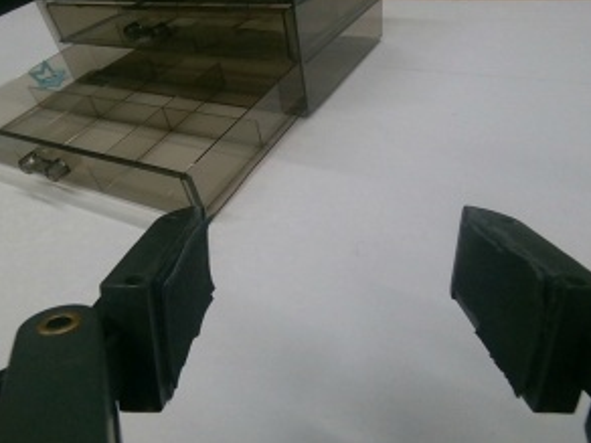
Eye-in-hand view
What's the front-to-back distance from the surface at [41, 235] to the drawer at [120, 134], relative to the camera?
(A) 0.15 m
(B) 0.10 m
(C) 0.07 m
C

Between the surface at [312, 268] and the surface at [239, 199], which is nearer the lens?
(A) the surface at [239, 199]
(B) the surface at [312, 268]
B

Give me the direct distance from the surface at [144, 316] to the drawer at [120, 134].
(A) 0.13 m
(B) 0.56 m
(C) 0.27 m
C

How far back from the lens is the surface at [466, 160]?
(A) 0.15 m
(B) 0.06 m
(C) 0.10 m
(D) 0.23 m
D

